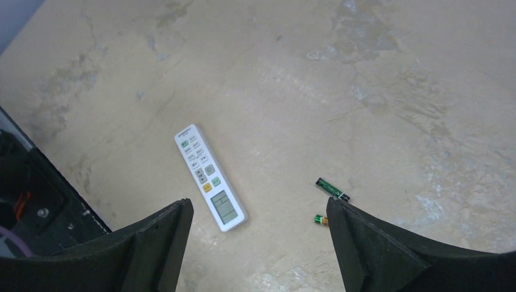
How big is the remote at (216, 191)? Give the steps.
Physical size: about 14.8 cm
Opposite edges: (184, 129), (235, 226)
Size in pixels = sqrt((235 - 184)^2 + (226 - 129)^2) = 110 px
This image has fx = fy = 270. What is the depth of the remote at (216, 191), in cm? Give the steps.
Distance from the camera = focal length * physical size / size in pixels = 270 * 14.8 / 110 = 36.3 cm
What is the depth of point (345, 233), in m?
0.115
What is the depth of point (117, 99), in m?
0.428
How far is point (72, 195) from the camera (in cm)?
40.6
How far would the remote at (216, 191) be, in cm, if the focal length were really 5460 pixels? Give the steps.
Distance from the camera = focal length * physical size / size in pixels = 5460 * 14.8 / 110 = 734.6 cm
